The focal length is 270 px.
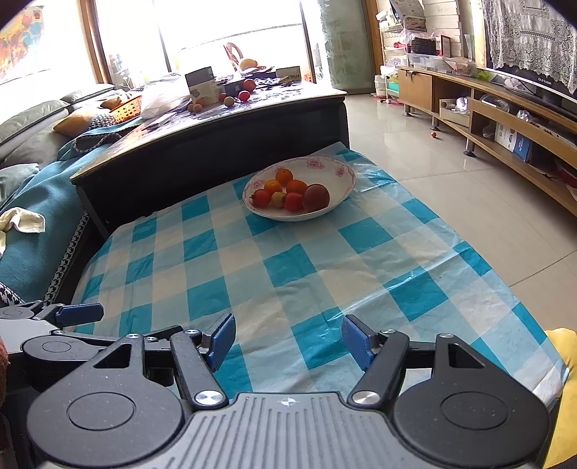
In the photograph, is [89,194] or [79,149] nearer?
[89,194]

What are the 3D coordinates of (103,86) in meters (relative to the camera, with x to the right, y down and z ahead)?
(-1.701, -1.552, 1.636)

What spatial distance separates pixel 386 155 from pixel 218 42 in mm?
2699

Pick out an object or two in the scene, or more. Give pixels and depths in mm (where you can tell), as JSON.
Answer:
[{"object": "window", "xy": [252, 21]}, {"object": "floor tiles", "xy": [415, 144], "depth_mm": 1246}]

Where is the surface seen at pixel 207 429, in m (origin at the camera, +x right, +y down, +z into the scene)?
(-0.017, 0.036, 0.044)

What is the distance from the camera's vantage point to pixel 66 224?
1.439 ft

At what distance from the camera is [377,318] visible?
10.14 inches

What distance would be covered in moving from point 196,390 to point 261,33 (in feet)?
10.121

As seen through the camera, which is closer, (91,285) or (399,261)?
(399,261)

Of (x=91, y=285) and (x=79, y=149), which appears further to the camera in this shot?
(x=79, y=149)

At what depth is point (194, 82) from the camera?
26.38 inches

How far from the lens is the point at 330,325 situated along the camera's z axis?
0.264 meters

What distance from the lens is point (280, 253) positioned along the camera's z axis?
1.173 feet

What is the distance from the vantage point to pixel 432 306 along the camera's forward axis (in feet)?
0.820

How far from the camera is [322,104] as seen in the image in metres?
0.462

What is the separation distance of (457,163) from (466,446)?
132.9cm

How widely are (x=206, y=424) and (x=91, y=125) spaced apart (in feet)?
5.276

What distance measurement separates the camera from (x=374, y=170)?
1.522 ft
